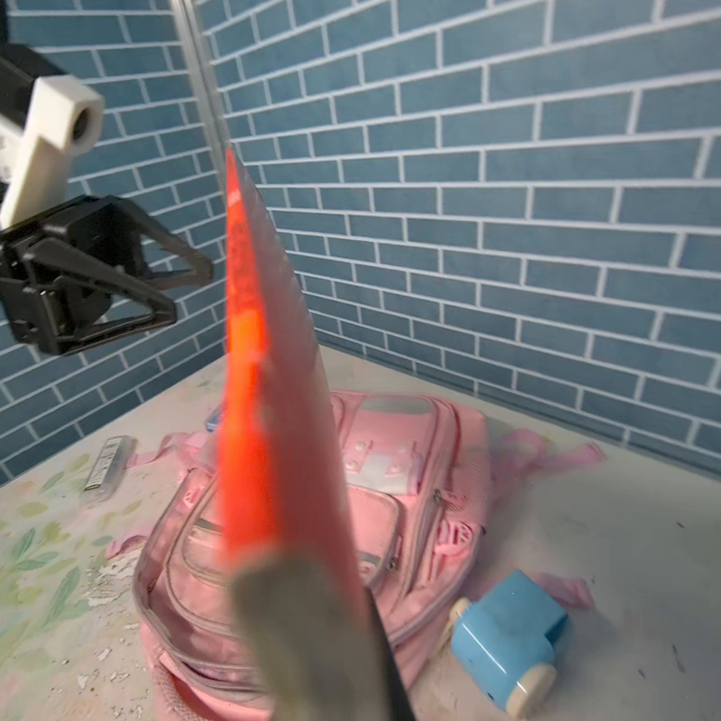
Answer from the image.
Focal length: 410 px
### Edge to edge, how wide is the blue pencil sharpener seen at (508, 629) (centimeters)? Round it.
Measured across, the blue pencil sharpener seen at (508, 629) comes to 9 cm.

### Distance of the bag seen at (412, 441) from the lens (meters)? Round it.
Seen from the camera, the bag seen at (412, 441) lies at a depth of 0.51 m.

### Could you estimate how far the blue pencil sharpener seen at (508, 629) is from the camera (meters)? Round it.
The blue pencil sharpener seen at (508, 629) has a depth from the camera of 0.32 m.

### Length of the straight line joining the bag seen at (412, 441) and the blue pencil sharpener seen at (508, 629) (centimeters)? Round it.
The distance from the bag seen at (412, 441) to the blue pencil sharpener seen at (508, 629) is 23 cm.

